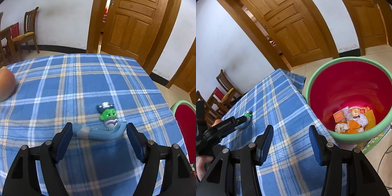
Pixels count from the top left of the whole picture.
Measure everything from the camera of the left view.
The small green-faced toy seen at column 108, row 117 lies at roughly 0.132 metres from the camera.
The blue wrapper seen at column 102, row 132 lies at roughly 0.116 metres from the camera.
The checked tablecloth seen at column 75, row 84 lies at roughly 0.186 metres from the camera.
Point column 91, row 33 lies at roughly 1.004 metres from the camera.
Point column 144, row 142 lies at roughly 0.071 metres from the camera.
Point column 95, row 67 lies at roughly 0.234 metres from the camera.
